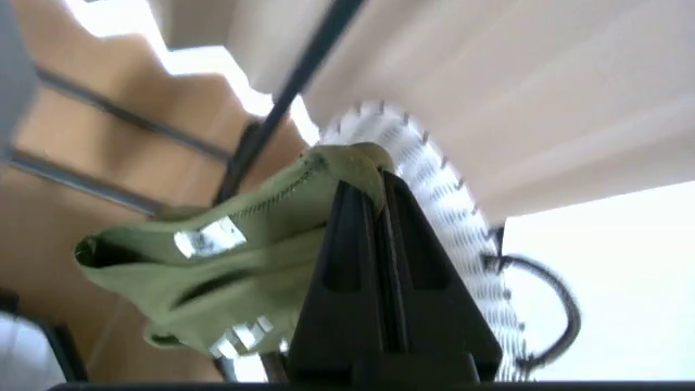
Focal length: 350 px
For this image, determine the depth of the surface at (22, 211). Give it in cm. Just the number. 55.6
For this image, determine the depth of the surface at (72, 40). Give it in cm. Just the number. 58.6
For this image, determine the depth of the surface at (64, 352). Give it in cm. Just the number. 39.1
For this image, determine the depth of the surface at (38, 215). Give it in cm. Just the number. 56.7
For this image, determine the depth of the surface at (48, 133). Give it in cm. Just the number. 56.9
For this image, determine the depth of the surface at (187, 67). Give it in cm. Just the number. 68.0
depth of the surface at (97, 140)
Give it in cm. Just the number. 59.4
